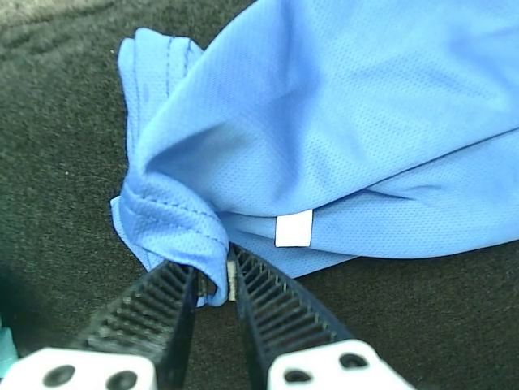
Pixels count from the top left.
The small white tag is roughly 0.015 meters across.
The scene depth at the small white tag is 0.152 meters.
